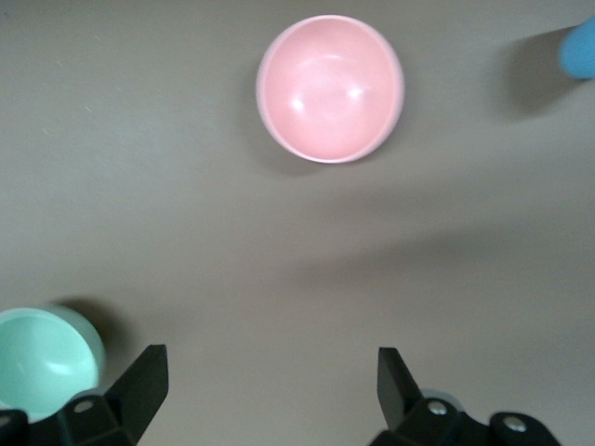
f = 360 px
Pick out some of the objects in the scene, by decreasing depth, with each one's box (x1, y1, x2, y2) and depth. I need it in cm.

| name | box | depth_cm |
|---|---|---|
| mint green cup | [0, 307, 105, 422] | 44.2 |
| pink bowl | [257, 15, 404, 163] | 38.1 |

